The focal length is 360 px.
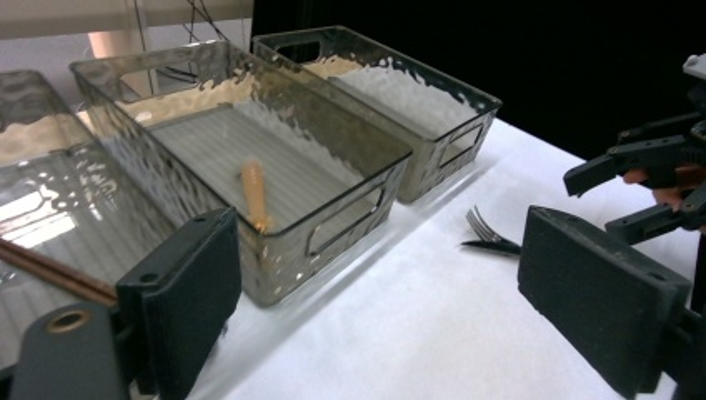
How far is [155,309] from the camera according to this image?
0.200ft

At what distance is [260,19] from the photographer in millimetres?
1397

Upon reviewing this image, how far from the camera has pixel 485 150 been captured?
0.466 meters

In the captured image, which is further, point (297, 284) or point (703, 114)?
point (703, 114)

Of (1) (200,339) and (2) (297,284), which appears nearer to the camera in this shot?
(1) (200,339)

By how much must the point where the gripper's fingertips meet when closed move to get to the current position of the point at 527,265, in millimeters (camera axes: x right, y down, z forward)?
(36, 11, -17)

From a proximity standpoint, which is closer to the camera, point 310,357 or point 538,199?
point 310,357

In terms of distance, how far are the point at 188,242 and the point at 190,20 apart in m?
1.642

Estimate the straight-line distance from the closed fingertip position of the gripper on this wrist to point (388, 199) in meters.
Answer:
0.195

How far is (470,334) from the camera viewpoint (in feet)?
0.854

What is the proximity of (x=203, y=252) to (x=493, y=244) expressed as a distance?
30.0 cm

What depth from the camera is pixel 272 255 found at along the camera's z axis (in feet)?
0.684

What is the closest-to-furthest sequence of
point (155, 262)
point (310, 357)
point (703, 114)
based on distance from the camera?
point (155, 262), point (310, 357), point (703, 114)

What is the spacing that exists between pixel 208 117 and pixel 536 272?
398 millimetres

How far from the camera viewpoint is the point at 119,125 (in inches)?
10.99

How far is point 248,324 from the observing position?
23.7 cm

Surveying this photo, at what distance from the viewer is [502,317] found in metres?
0.276

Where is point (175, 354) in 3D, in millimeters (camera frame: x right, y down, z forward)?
(-32, 28, 65)

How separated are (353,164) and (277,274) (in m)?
0.151

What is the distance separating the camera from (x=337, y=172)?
0.364 meters

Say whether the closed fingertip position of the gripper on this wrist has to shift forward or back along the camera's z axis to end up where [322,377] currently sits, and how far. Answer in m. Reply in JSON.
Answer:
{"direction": "forward", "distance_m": 0.107}

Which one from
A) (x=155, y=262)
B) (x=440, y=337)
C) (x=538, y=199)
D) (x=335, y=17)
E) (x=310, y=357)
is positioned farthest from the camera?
(x=335, y=17)

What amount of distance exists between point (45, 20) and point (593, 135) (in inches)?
62.08

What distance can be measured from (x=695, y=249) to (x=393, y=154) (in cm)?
35.1

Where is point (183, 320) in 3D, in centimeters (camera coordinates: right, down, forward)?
(-3.2, 2.3, 6.8)

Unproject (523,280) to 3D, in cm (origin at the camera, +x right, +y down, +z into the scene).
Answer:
(4.7, 2.2, 9.8)

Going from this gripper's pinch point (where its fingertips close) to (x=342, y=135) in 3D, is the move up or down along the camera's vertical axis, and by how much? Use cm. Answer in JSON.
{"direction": "up", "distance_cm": 6.7}
